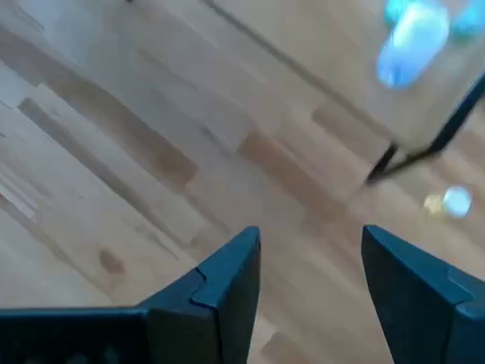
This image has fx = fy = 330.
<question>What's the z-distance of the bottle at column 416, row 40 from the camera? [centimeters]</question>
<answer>Approx. 20.9 centimeters</answer>
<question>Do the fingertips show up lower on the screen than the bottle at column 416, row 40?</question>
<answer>Yes</answer>
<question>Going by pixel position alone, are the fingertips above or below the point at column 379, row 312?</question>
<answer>Above</answer>
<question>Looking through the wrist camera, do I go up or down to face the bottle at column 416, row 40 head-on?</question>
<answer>Up</answer>
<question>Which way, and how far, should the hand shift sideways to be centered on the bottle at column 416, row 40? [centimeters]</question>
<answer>Right: 7.4 centimeters</answer>
